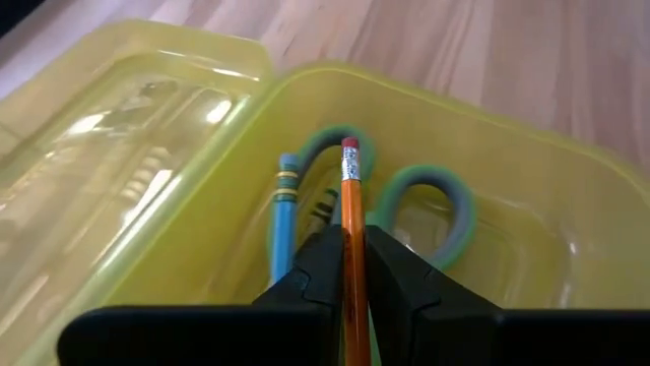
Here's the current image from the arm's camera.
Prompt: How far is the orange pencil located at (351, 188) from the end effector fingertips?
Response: 0.018 m

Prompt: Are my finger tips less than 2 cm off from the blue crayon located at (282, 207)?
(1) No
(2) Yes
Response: 1

